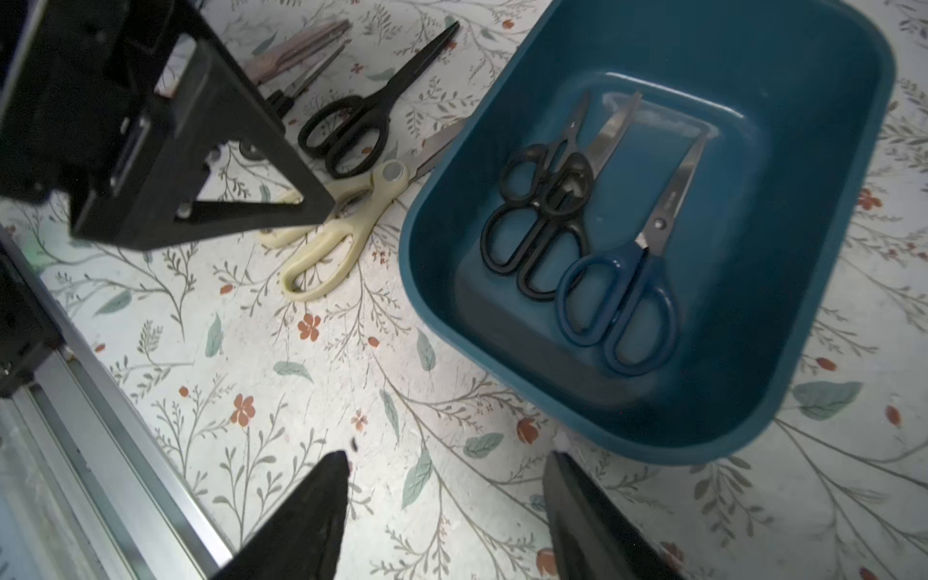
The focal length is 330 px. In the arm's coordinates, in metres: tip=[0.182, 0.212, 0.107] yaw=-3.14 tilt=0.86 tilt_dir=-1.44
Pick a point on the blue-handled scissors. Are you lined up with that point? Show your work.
Blue-handled scissors: at (639, 281)
Where the gripper would land, going straight down: (477, 448)
Offset right in the image ≈ 0.097 m
Offset up in the image ≈ 0.085 m
Image right, in the arm's axes = (cos(yaw), sin(yaw)) = (cos(-3.14), sin(-3.14)) = (-1.000, -0.002)
Image up, in the arm's axes = (-sin(yaw), cos(yaw)) = (0.002, -1.000)
Move = offset right × image right + offset up × image up = 0.097 × (-1.000, -0.002) + 0.085 × (0.002, -1.000) = (-0.097, -0.085) m
Goal = tip + move = (0.182, 0.212) + (-0.097, -0.085) = (0.085, 0.127) m
Length of the move = √((-0.097)² + (-0.085)²) = 0.129 m
Lined up (within 0.02 m)? 0.129 ≥ 0.02, so no
